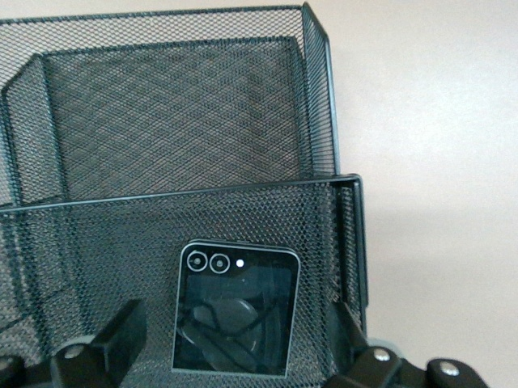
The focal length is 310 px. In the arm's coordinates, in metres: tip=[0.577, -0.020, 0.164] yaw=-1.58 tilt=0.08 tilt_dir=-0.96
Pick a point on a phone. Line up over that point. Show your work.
Phone: at (236, 302)
Spot straight below the gripper: (240, 293)
Gap right in the picture ≈ -0.002 m
Gap up in the picture ≈ -0.006 m
Picture right, in the arm's axes = (cos(yaw), sin(yaw)) = (cos(-1.58), sin(-1.58)) = (-0.009, -1.000)
Picture up, in the arm's axes = (-sin(yaw), cos(yaw)) = (1.000, -0.009)
Move = gap right × picture right + gap up × picture up = -0.002 × (-0.009, -1.000) + (-0.006) × (1.000, -0.009) = (-0.006, 0.002) m
Goal = tip + move = (0.577, -0.020) + (-0.006, 0.002) = (0.571, -0.018) m
Distance to move = √((-0.006)² + 0.002²) = 0.006 m
Lined up to begin with (within 0.02 m)? 0.006 < 0.02, so yes
